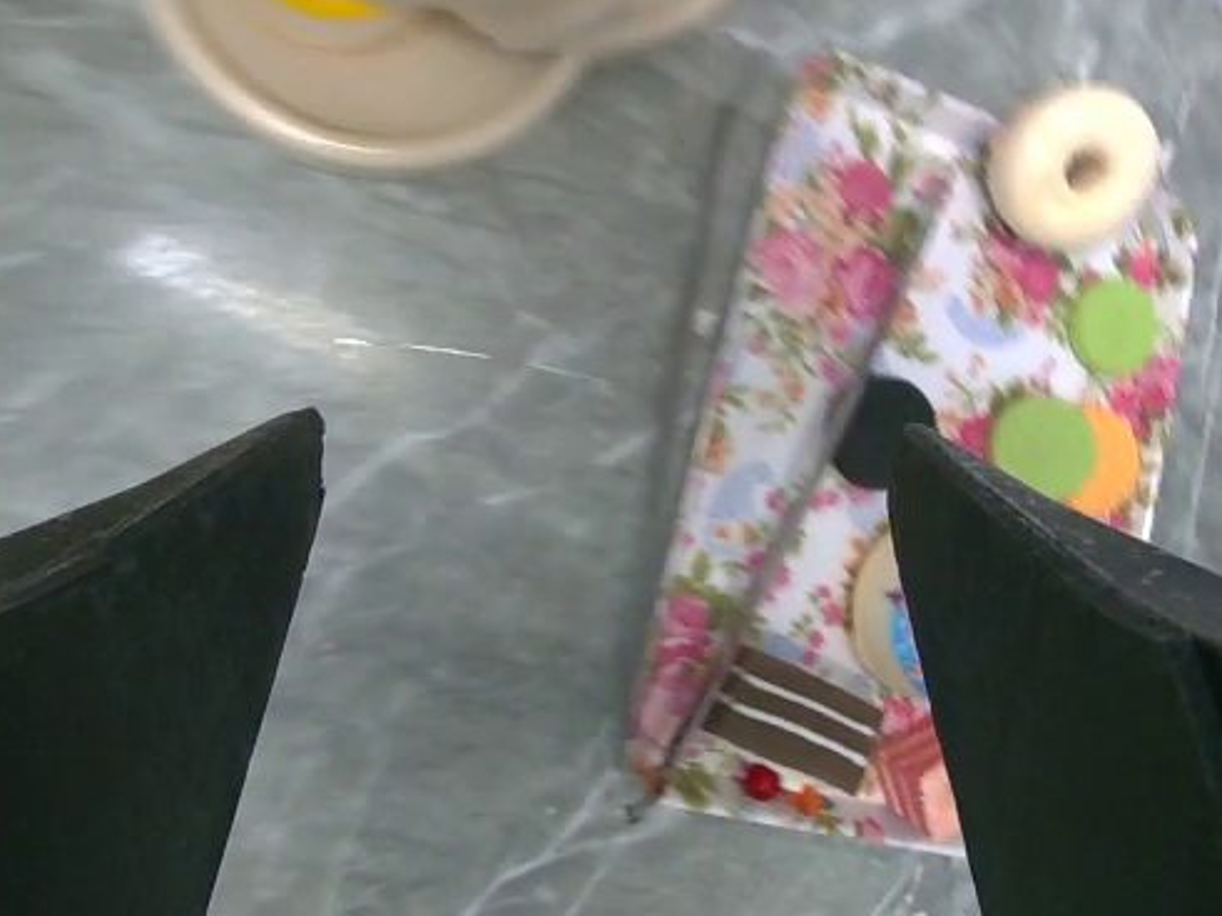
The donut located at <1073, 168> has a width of 6.9 cm.
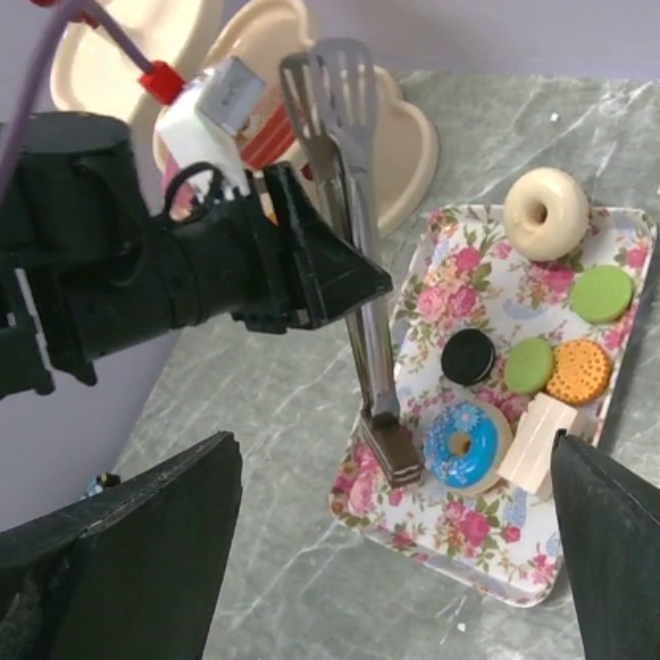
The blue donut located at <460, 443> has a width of 6.1 cm.
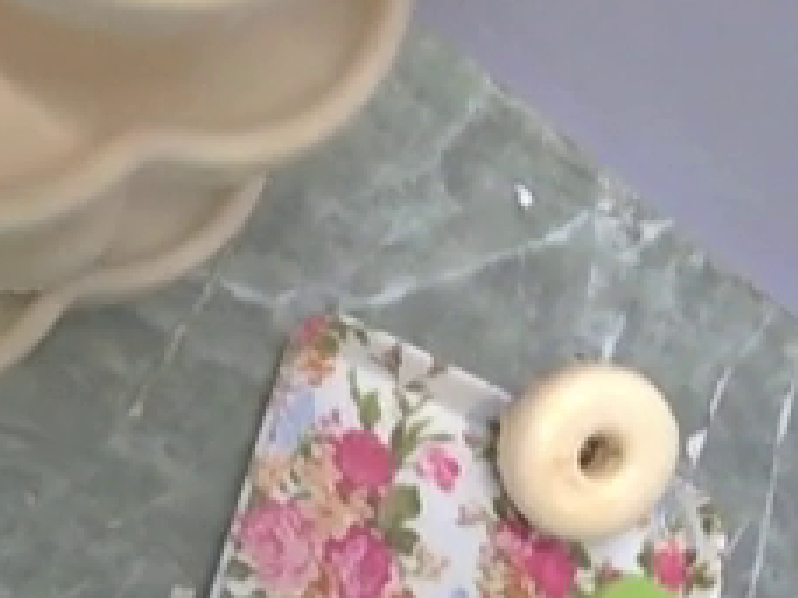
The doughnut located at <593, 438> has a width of 6.9 cm.
